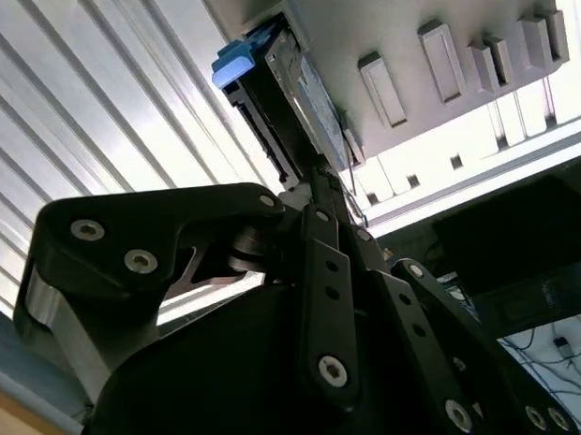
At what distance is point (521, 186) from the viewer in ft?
4.046

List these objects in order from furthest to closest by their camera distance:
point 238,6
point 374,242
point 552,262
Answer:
point 552,262 → point 238,6 → point 374,242

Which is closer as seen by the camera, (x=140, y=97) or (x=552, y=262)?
(x=140, y=97)

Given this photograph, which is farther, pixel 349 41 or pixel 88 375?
pixel 349 41

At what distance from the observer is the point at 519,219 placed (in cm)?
115.0

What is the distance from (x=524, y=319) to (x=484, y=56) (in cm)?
106.9

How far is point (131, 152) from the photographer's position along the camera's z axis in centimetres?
33.2

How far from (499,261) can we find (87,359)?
1.216 m

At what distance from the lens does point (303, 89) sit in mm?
181

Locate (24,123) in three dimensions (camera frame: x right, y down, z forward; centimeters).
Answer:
(-23.2, -8.2, 32.1)

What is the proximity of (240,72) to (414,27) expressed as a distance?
0.608 ft

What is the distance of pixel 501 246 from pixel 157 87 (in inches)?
44.51

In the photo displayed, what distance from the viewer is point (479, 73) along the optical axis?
0.270 meters

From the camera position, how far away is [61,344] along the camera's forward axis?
77mm

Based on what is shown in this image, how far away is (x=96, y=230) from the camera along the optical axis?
76mm

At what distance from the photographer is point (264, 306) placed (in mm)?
82

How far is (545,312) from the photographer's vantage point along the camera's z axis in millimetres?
1050

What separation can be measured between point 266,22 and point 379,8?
8.5 centimetres

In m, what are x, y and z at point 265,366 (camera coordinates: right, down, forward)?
(-0.005, 0.027, 0.068)

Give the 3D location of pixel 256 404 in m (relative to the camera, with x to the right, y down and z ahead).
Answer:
(-0.006, 0.031, 0.061)

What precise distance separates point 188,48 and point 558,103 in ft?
0.969

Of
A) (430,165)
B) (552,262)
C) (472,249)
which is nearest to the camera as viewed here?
(430,165)

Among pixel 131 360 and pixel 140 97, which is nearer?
pixel 131 360
